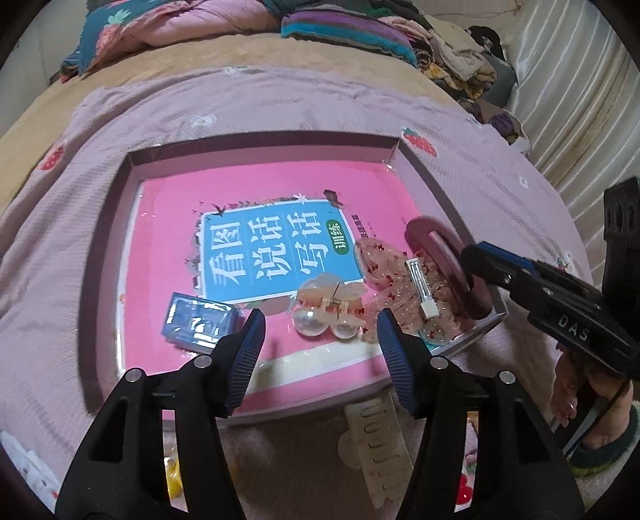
[request] Work out how far the cream comb-style clip at (380, 444) is from the camera's viewpoint. Give it in mm.
[reply] 100
[request] Along the viewing direction, how far away is the pink strawberry blanket at (280, 108), in mm?
[reply] 299
[request] Is the spot at (189, 79) set back farther from the camera than the spot at (290, 167)?
[reply] yes
[request] Is the spot at (441, 188) further away from the camera than the spot at (312, 47)?
[reply] no
